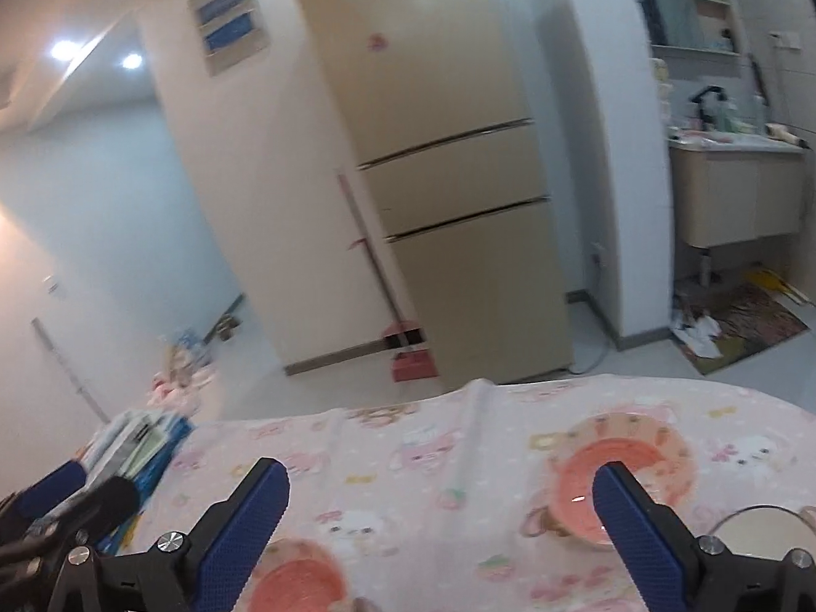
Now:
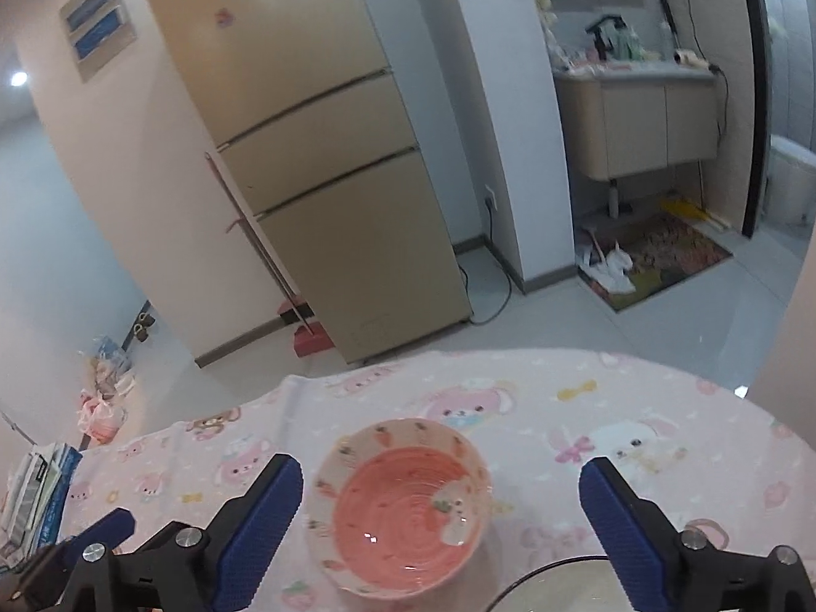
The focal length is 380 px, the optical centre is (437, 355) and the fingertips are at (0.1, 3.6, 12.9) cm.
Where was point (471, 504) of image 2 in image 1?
[663, 484]
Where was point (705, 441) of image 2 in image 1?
[808, 453]
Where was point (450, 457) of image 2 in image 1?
[650, 446]
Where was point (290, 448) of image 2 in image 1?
[484, 440]
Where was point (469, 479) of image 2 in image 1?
[664, 463]
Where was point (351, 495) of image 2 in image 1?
[567, 474]
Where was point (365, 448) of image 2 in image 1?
[585, 435]
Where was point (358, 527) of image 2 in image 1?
[570, 502]
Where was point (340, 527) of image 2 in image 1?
[561, 499]
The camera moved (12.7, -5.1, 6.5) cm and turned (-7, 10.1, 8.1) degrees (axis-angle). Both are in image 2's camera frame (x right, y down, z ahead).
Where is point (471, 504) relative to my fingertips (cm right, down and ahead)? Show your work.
Same point in image 1: (663, 484)
Lens distortion: too large to triangulate
Depth by eye ≈ 24.1 cm
Right of the camera ≈ 2.3 cm
Down from the camera ≈ 10.1 cm
Offset = (right, down, depth) - fingertips = (2.3, 10.1, 24.1) - (0.1, 3.6, 12.9) = (2.2, 6.5, 11.2) cm
Is that point where the fingertips would close? no
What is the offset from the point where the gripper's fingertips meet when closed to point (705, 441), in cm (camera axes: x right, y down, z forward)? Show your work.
Same point in image 1: (808, 453)
Lens distortion: significant, but it mostly cancels in the depth
Without the rotation = (808, 453) rotated by (7, -10.1, -8.1) degrees = (697, 354)
Parallax in y = 354 - 441 = -87 px
Pixels from centre = 354 - 355 = -1 px
Depth = (focal length × move down - pixels from centre × move ahead) / parallax = (380 × (-5.1) - (-1) × 6.5) / (-87) = (-1938 - (-6.5)) / (-87) = -1931.5 / (-87) = 22.2 cm
Right of the camera ≈ 19.7 cm
Down from the camera ≈ 6.3 cm
Offset = (right, down, depth) - fingertips = (19.7, 6.3, 22.2) - (0.1, 3.6, 12.9) = (19.6, 2.7, 9.3) cm
Is that point where the fingertips would close? no
